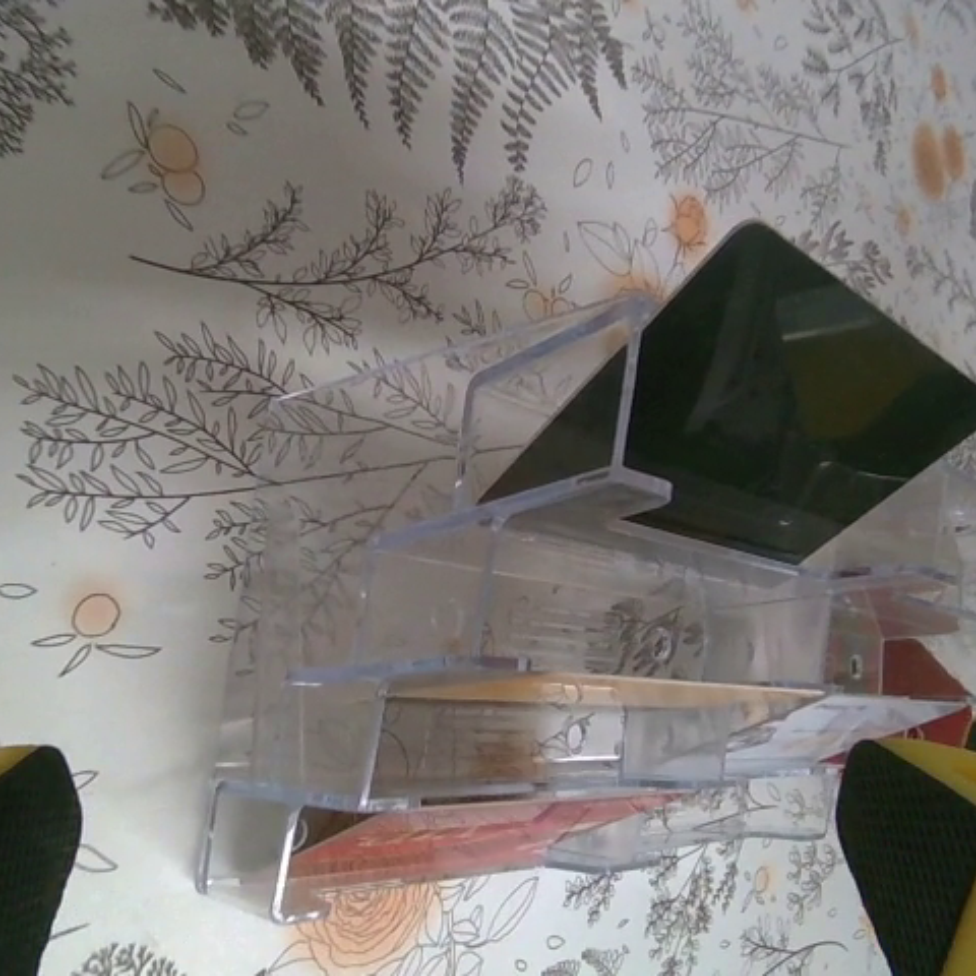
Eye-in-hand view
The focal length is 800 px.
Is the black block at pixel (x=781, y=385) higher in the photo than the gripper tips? Yes.
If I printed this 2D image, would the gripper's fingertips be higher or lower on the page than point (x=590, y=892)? Higher.
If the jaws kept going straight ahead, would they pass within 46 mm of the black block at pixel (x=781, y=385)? No.
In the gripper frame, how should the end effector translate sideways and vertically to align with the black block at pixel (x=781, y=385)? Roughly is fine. 5 cm right, then 4 cm up.
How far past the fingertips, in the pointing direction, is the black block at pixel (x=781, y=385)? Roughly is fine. Roughly 4 cm.
